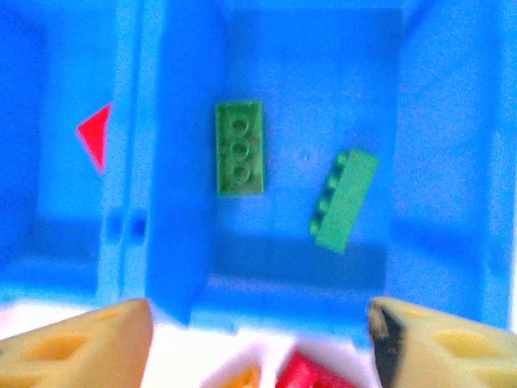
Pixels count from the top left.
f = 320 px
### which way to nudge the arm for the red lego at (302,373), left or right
Right.

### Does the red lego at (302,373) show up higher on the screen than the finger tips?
No.

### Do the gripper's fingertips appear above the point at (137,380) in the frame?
Yes.

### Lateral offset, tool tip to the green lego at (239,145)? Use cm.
1.3cm to the left.

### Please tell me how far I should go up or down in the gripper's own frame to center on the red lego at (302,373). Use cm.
13.3cm down.

